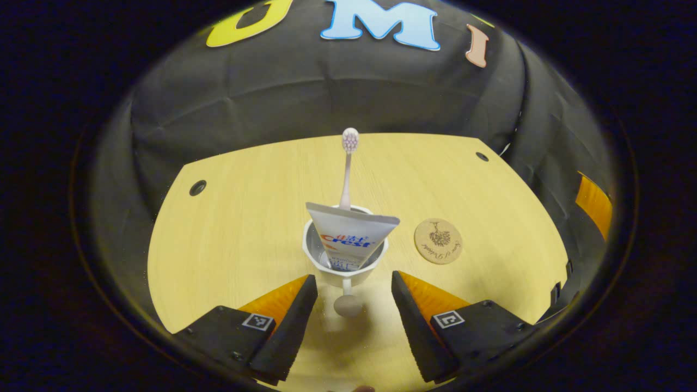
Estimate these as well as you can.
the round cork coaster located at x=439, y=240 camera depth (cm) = 25.4
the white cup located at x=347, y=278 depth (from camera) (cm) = 14.9
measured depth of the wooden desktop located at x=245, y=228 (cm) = 25.6
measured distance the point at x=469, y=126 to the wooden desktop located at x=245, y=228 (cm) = 89.3
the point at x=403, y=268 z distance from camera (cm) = 22.7
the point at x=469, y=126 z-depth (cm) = 57.5
